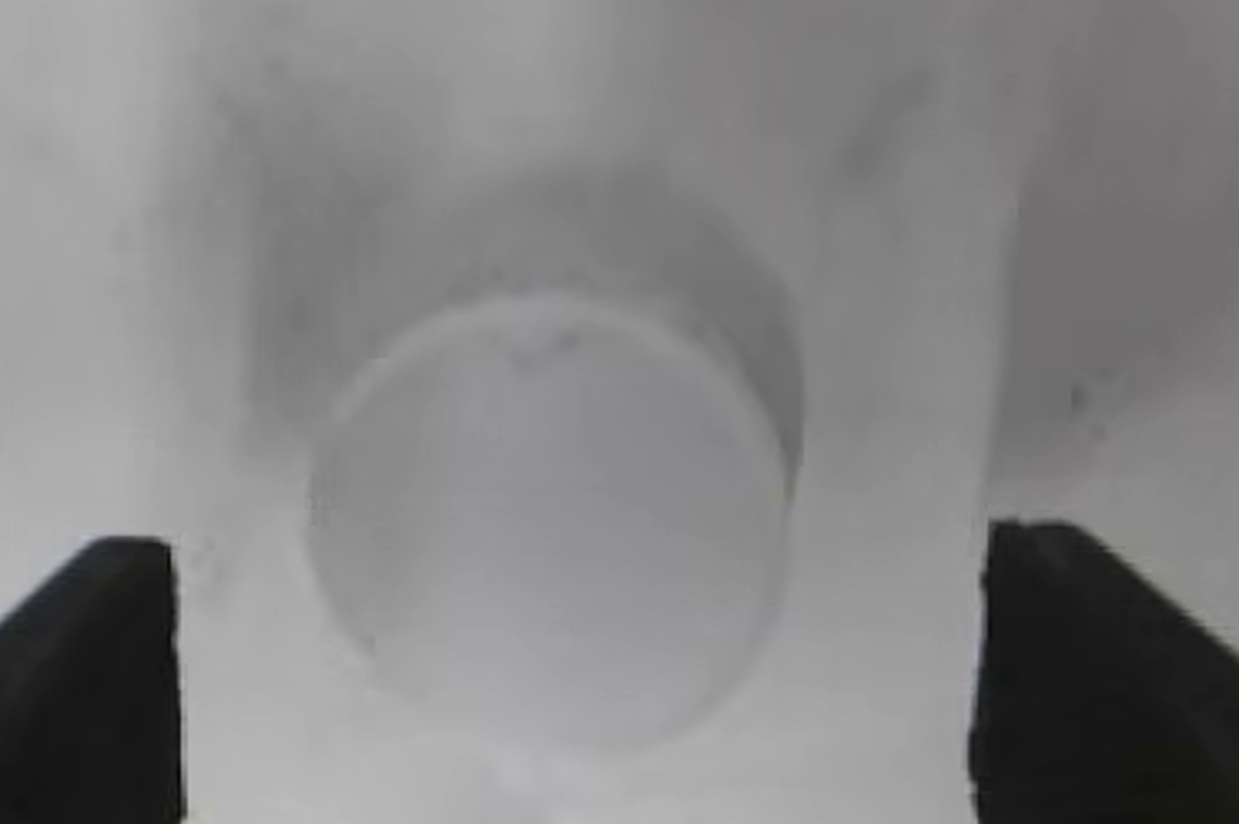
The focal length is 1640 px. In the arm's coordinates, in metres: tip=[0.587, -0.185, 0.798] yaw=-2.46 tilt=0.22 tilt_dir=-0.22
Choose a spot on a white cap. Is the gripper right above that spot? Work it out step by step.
White cap: pixel (550, 514)
Where the gripper would land: (609, 545)
Error right in the picture ~ -0.005 m
Error up in the picture ~ 0.002 m
Picture right, in the arm's axes = (cos(yaw), sin(yaw)) = (cos(-2.46), sin(-2.46)) = (-0.777, -0.630)
Picture up, in the arm's axes = (-sin(yaw), cos(yaw)) = (0.630, -0.777)
Move = error right * picture right + error up * picture up = -0.005 * (-0.777, -0.630) + 0.002 * (0.630, -0.777) = (0.005, 0.002) m
Goal = tip + move = (0.587, -0.185) + (0.005, 0.002) = (0.592, -0.183) m
Distance to move = sqrt(0.005**2 + 0.002**2) = 0.005 m
Lined up (within 0.02 m)? 0.005 < 0.02, so yes
